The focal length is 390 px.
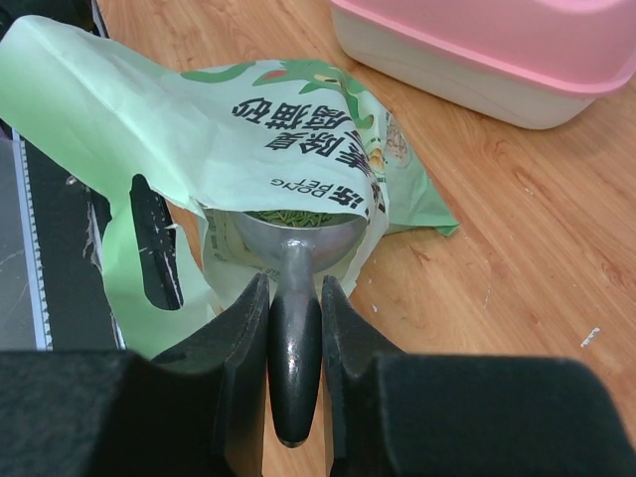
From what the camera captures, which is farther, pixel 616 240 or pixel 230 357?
pixel 616 240

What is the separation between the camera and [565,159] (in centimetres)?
43.3

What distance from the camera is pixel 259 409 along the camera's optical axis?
0.371 feet

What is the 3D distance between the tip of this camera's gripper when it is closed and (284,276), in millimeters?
7

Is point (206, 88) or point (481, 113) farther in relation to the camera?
point (481, 113)

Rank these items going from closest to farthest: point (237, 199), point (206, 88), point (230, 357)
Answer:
point (230, 357) < point (237, 199) < point (206, 88)

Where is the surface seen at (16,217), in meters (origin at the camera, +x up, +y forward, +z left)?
(0.019, 0.381, 0.298)

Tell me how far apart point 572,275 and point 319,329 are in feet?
1.111

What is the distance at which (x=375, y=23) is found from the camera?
420 millimetres

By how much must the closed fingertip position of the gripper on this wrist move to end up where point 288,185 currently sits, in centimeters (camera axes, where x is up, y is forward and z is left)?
(4.6, 5.1, 0.7)

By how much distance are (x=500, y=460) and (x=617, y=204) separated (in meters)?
0.485

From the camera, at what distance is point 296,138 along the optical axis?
23.6 cm

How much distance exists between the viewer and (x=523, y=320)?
339 mm

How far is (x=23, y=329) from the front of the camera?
1.068 ft

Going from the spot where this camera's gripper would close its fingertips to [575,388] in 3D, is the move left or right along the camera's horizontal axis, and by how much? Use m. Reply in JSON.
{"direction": "right", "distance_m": 0.029}

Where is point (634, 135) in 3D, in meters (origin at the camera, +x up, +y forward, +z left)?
(0.119, 0.453, -0.378)

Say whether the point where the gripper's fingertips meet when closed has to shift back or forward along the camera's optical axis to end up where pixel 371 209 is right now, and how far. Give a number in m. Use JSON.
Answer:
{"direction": "forward", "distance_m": 0.048}

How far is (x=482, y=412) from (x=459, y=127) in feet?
1.553

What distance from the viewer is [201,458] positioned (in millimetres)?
61

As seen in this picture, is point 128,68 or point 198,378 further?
point 128,68

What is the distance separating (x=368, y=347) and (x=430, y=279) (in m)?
0.293

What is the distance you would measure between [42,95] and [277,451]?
0.277 metres

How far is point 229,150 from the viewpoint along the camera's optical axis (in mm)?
224

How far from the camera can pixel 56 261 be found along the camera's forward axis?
35.6 cm

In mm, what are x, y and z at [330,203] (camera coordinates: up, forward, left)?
(16, 185, -7)

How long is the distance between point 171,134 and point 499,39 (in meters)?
0.336

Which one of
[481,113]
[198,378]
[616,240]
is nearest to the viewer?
[198,378]
